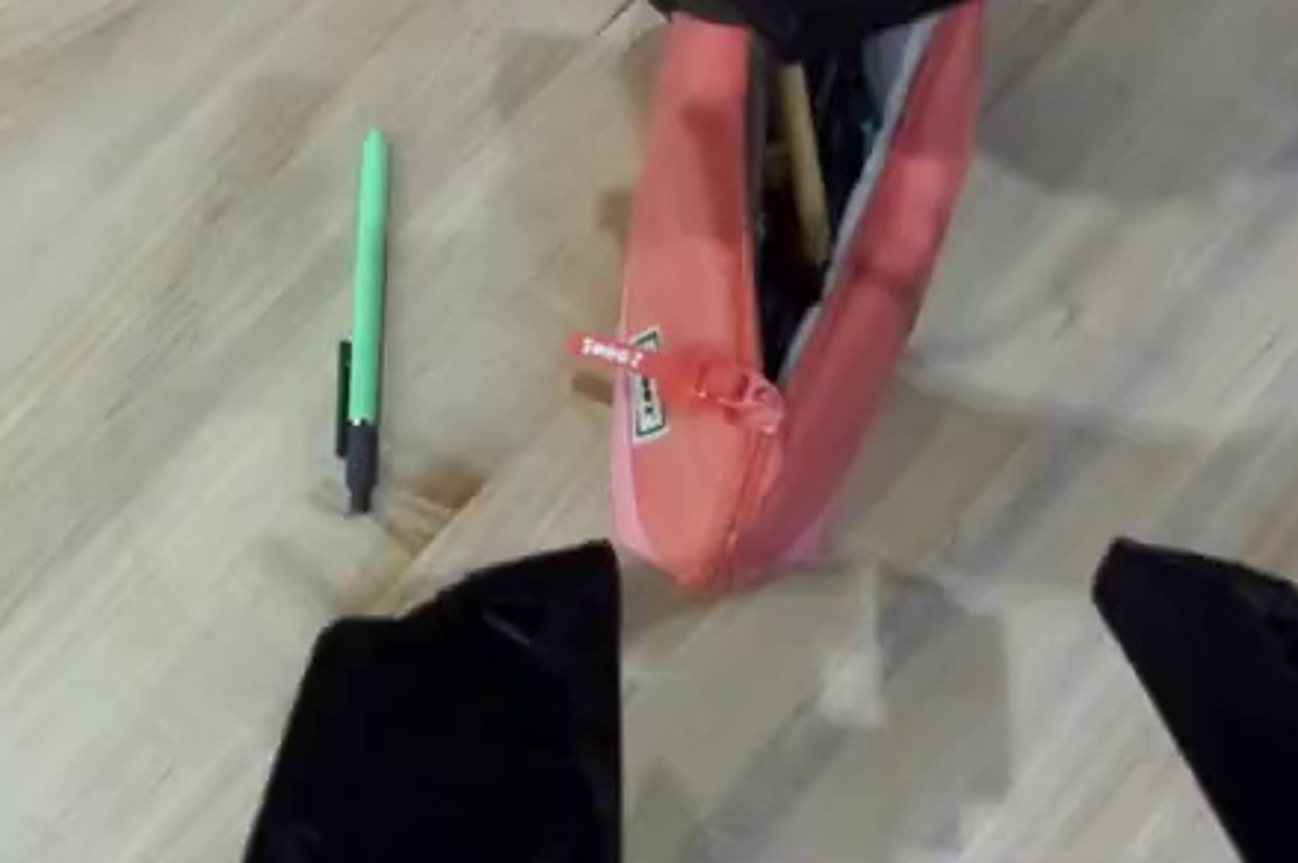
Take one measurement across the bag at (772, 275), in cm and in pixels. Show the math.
Actual size ≈ 10.3 cm
Opposite edges: (631, 233), (914, 319)
Size in the image = √((914 − 631)² + (319 − 233)²) = 296 px
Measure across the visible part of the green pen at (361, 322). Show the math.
Actual size ≈ 14.5 cm
Opposite edges: (354, 512), (369, 131)
Size in the image = √((369 − 354)² + (512 − 131)²) = 381 px
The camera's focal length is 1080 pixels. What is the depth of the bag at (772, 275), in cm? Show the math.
Distance from the camera = focal length × actual size / size in the image = 1080 × 10.3 / 296 = 37.6 cm
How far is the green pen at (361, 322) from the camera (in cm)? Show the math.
Distance from the camera = focal length × actual size / size in the image = 1080 × 14.5 / 381 = 41.1 cm
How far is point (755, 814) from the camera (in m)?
0.38
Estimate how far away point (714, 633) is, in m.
0.39
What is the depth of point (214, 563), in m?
0.39
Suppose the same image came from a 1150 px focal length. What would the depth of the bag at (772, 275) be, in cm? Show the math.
Distance from the camera = focal length × actual size / size in the image = 1150 × 10.3 / 296 = 40.0 cm
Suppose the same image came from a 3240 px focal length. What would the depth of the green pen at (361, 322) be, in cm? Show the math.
Distance from the camera = focal length × actual size / size in the image = 3240 × 14.5 / 381 = 123.3 cm
